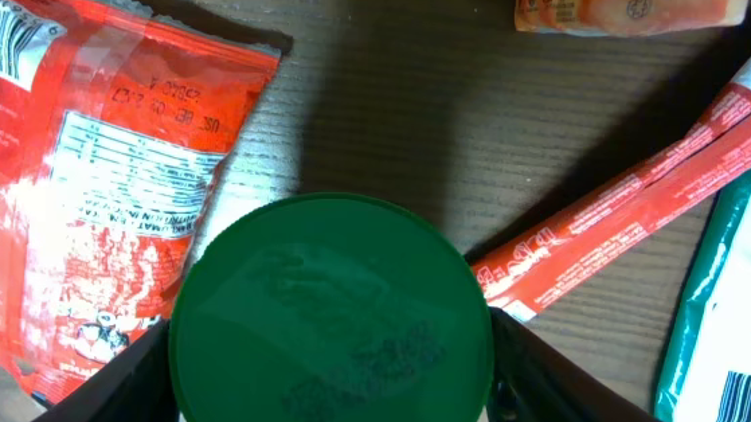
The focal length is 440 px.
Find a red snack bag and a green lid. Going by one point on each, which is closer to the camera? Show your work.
Red snack bag: at (78, 105), depth ≈ 11.5 cm
Green lid: at (332, 336), depth ≈ 7.0 cm
Depths: 7.0 < 11.5
Closer to the camera: green lid
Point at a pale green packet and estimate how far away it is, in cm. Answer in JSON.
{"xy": [705, 389], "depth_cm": 15.2}
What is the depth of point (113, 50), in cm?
11.9
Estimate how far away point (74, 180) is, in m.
0.121
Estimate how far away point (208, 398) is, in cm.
6.7
